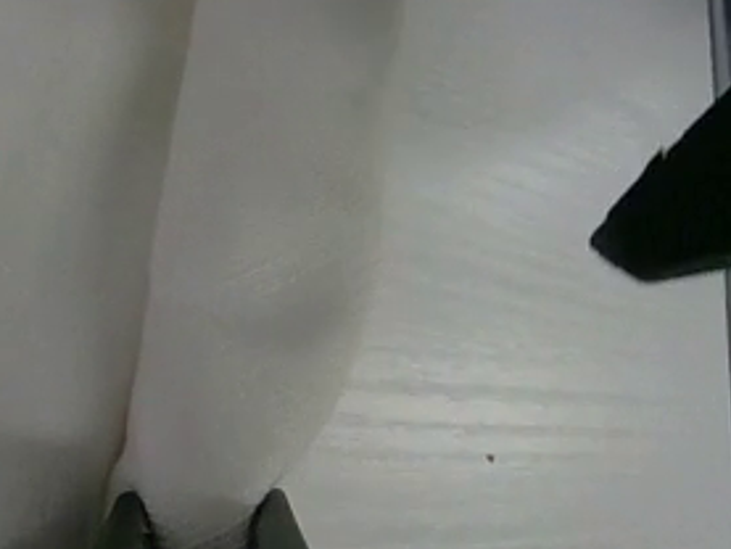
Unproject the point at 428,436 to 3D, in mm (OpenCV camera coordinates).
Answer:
(12, 31, 199)

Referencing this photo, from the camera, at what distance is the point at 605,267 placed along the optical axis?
24.8cm

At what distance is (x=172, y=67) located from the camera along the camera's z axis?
0.568 ft

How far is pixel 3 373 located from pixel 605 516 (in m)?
0.143

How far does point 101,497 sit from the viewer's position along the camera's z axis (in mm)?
148

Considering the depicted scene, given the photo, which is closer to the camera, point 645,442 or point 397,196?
point 397,196

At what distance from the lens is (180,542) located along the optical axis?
5.25 inches

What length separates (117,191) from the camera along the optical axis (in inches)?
6.33

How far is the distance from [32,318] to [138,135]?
3.6 cm

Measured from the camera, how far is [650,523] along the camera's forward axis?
0.242 metres

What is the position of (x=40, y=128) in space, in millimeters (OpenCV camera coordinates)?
(-49, -22, 153)

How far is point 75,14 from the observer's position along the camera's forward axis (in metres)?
0.162

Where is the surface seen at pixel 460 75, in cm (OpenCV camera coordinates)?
(1.9, -4.1, 22.4)

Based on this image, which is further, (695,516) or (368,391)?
(695,516)

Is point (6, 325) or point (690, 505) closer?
point (6, 325)

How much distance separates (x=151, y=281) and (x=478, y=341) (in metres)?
0.079

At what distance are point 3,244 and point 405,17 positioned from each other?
102 mm

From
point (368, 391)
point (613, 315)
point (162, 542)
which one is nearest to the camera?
point (162, 542)

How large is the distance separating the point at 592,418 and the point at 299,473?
85 millimetres

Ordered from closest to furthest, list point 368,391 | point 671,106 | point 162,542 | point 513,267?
point 162,542 → point 368,391 → point 513,267 → point 671,106

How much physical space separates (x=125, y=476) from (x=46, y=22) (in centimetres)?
7.0

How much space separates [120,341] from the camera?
156 mm

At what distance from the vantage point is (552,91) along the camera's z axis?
24.6 centimetres
